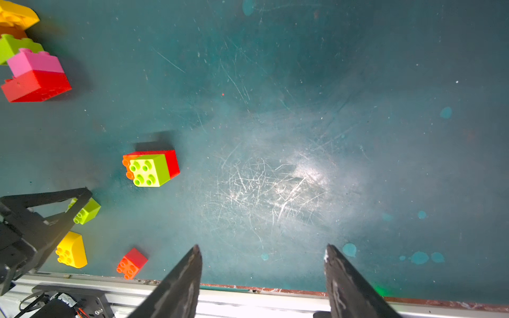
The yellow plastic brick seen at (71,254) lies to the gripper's left.
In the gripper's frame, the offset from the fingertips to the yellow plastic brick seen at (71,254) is 33.5 cm to the left, 20.2 cm down and 14.8 cm forward.
